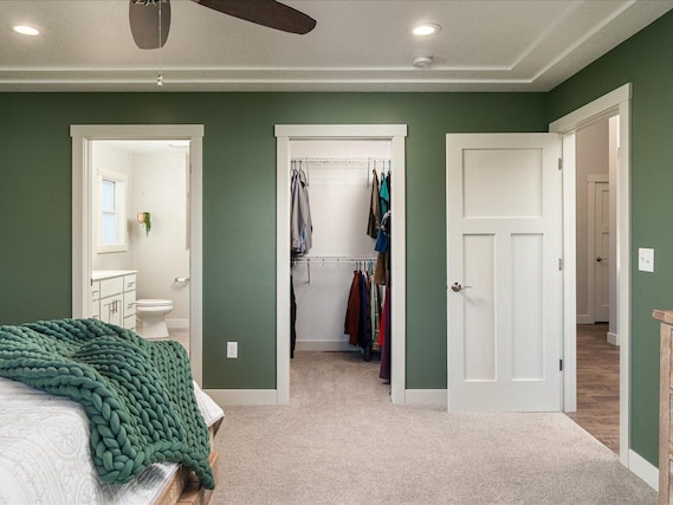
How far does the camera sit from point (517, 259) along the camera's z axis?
357 cm

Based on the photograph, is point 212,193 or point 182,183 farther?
point 182,183

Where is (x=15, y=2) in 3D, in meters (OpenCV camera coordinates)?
(-1.58, -1.23, 2.47)

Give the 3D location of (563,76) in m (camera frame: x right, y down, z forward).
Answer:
(1.52, -1.18, 3.39)

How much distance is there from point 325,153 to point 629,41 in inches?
127

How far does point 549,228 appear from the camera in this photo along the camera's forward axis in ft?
11.7

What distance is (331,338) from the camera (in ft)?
18.1

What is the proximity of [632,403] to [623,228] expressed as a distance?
0.93m

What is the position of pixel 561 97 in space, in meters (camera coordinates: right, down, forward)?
(1.57, -1.08, 3.54)

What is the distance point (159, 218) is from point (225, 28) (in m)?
4.58

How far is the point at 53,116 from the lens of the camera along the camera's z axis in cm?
373

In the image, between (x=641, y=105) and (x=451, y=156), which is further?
(x=451, y=156)

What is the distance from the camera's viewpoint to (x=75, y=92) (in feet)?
12.3

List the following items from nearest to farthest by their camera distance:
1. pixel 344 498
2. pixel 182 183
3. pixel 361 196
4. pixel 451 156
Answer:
pixel 344 498, pixel 451 156, pixel 361 196, pixel 182 183

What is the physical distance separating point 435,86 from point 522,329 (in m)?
1.84

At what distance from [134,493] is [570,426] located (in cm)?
292

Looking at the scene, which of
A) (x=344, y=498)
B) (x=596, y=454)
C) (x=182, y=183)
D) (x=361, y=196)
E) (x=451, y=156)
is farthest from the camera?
(x=182, y=183)

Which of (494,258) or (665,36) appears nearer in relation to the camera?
(665,36)

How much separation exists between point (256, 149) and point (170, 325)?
395 cm

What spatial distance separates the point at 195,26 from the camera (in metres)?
2.73

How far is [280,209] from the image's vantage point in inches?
147

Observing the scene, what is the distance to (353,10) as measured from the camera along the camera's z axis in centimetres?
254

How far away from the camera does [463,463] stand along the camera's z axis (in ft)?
8.95
